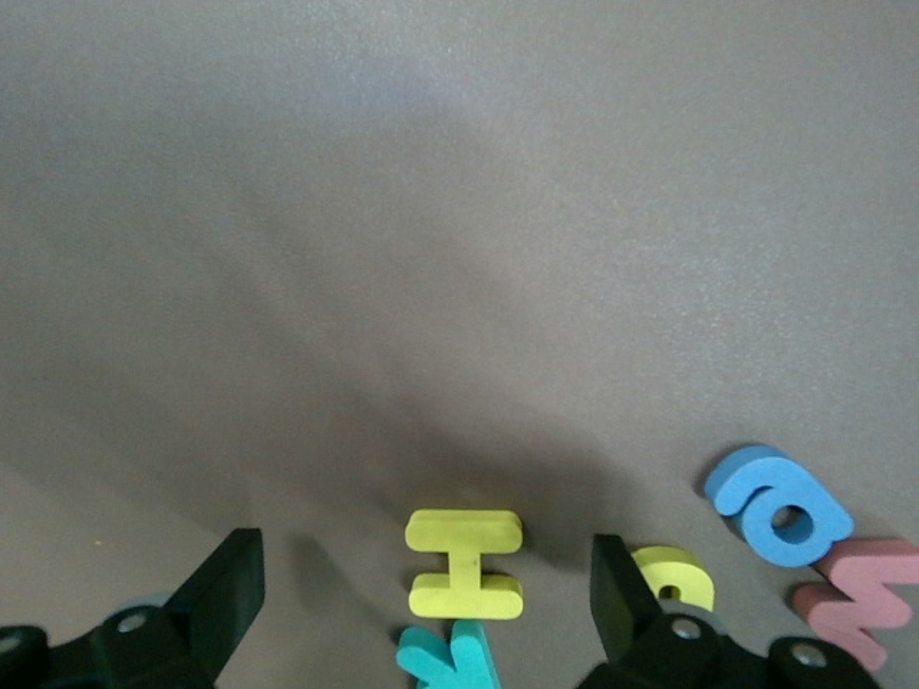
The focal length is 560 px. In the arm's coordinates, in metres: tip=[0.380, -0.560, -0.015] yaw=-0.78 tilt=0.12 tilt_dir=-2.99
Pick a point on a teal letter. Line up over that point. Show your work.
Teal letter: at (453, 661)
Going straight down, the gripper lands at: (429, 560)
Gap right in the picture ≈ 0.008 m
Gap up in the picture ≈ -0.026 m
Picture right, in the arm's axes = (cos(yaw), sin(yaw)) = (cos(-0.78), sin(-0.78)) = (0.711, -0.703)
Picture up, in the arm's axes = (-sin(yaw), cos(yaw)) = (0.703, 0.711)
Move = gap right * picture right + gap up * picture up = 0.008 * (0.711, -0.703) + (-0.026) * (0.703, 0.711) = (-0.013, -0.024) m
Goal = tip + move = (0.380, -0.560) + (-0.013, -0.024) = (0.367, -0.584) m
Distance to move = sqrt((-0.013)^2 + (-0.024)^2) = 0.027 m
Lined up before moving (within 0.02 m)? 0.027 >= 0.02, so no
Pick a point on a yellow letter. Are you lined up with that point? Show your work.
Yellow letter: at (464, 564)
Going straight down, the gripper lands at: (429, 560)
Gap right in the picture ≈ 0.011 m
Gap up in the picture ≈ 0.007 m
Picture right, in the arm's axes = (cos(yaw), sin(yaw)) = (cos(-0.78), sin(-0.78)) = (0.711, -0.703)
Picture up, in the arm's axes = (-sin(yaw), cos(yaw)) = (0.703, 0.711)
Move = gap right * picture right + gap up * picture up = 0.011 * (0.711, -0.703) + 0.007 * (0.703, 0.711) = (0.013, -0.003) m
Goal = tip + move = (0.380, -0.560) + (0.013, -0.003) = (0.393, -0.563) m
Distance to move = sqrt(0.013^2 + (-0.003)^2) = 0.013 m
Lined up (within 0.02 m)? 0.013 < 0.02, so yes
